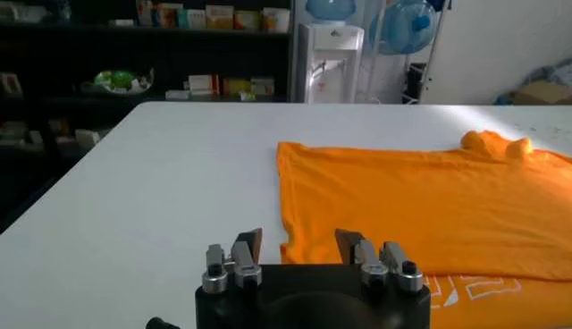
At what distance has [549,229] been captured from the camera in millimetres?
355

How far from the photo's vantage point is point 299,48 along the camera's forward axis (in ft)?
5.34

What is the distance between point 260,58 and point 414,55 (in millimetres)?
997

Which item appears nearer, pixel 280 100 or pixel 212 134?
pixel 212 134

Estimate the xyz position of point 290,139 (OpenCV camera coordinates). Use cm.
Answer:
(0.7, -5.6, 54.9)

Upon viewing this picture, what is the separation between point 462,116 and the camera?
682 mm

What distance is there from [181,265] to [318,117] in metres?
0.45

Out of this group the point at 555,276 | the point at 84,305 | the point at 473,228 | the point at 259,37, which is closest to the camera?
the point at 84,305

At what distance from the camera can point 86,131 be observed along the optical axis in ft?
6.01

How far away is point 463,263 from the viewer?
0.30 meters

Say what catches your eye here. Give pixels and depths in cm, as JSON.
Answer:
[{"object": "T-shirt", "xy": [419, 197], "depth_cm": 39.8}]

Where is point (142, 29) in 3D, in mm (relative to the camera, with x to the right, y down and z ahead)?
(-747, -728, 1521)

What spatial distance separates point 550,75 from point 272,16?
6.473 ft

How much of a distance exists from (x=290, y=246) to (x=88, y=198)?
27.0 centimetres

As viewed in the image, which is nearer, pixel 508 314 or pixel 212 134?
pixel 508 314

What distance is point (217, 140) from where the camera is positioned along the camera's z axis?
53.1 centimetres

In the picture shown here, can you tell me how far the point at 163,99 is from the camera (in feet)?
5.52

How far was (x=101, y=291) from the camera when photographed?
26.5 centimetres
